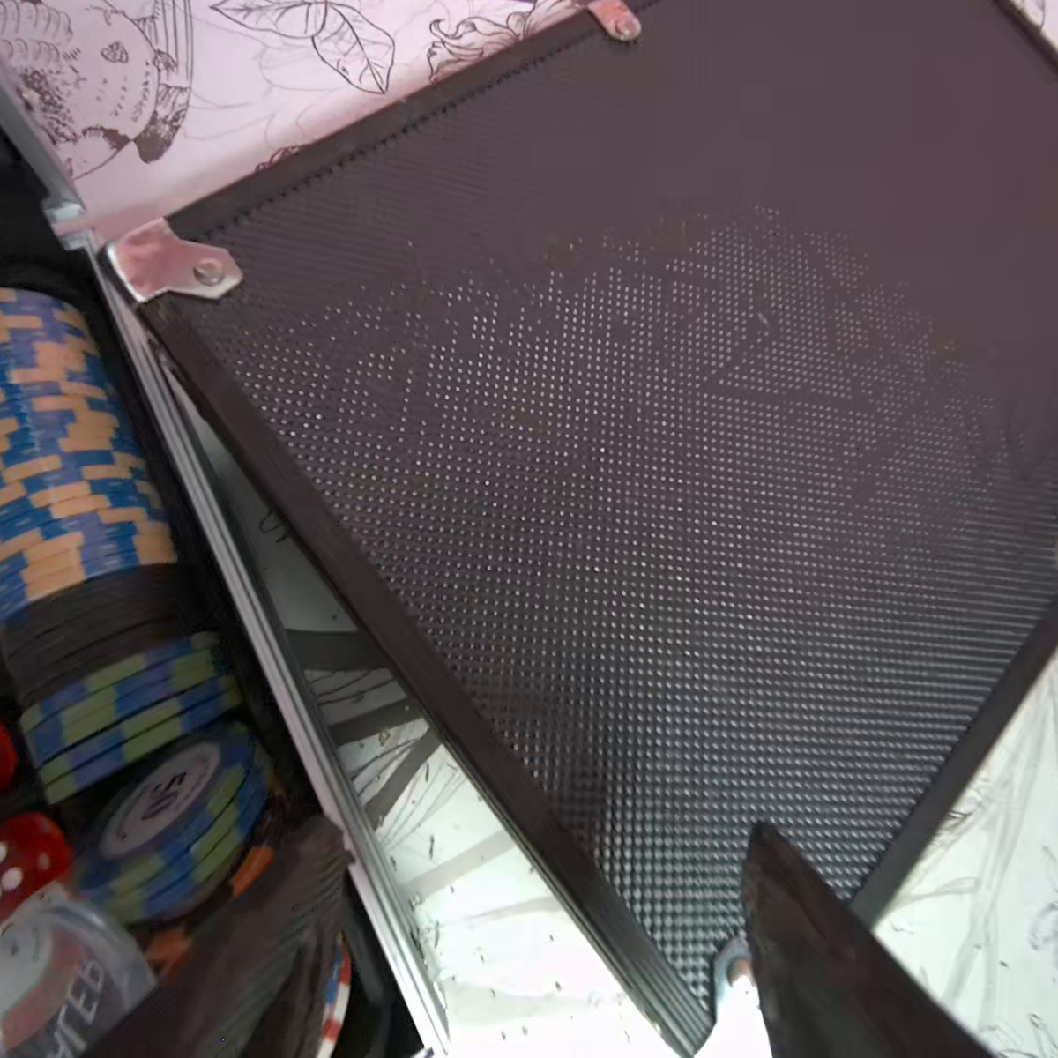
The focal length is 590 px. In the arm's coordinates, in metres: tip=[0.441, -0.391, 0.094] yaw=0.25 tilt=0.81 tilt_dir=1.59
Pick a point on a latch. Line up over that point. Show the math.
Latch: at (157, 262)
Where the gripper would land: (526, 837)
Offset right in the picture ≈ -0.078 m
Offset up in the picture ≈ 0.103 m
Picture right, in the arm's axes = (cos(yaw), sin(yaw)) = (cos(0.25), sin(0.25)) = (0.969, 0.247)
Picture up, in the arm's axes = (-sin(yaw), cos(yaw)) = (-0.247, 0.969)
Move = offset right × picture right + offset up × picture up = -0.078 × (0.969, 0.247) + 0.103 × (-0.247, 0.969) = (-0.101, 0.081) m
Goal = tip + move = (0.441, -0.391) + (-0.101, 0.081) = (0.340, -0.310) m
Length of the move = √((-0.101)² + 0.081²) = 0.129 m
Lined up before moving (within 0.02 m)? 0.129 ≥ 0.02, so no
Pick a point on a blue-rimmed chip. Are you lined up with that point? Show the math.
Blue-rimmed chip: at (163, 813)
Where the gripper would land: (526, 837)
Offset right in the picture ≈ -0.071 m
Offset up in the picture ≈ 0.003 m
Picture right, in the arm's axes = (cos(yaw), sin(yaw)) = (cos(0.25), sin(0.25)) = (0.969, 0.247)
Picture up, in the arm's axes = (-sin(yaw), cos(yaw)) = (-0.247, 0.969)
Move = offset right × picture right + offset up × picture up = -0.071 × (0.969, 0.247) + 0.003 × (-0.247, 0.969) = (-0.070, -0.015) m
Goal = tip + move = (0.441, -0.391) + (-0.070, -0.015) = (0.371, -0.406) m
Length of the move = √((-0.070)² + (-0.015)²) = 0.072 m
Lined up (within 0.02 m)? 0.072 ≥ 0.02, so no
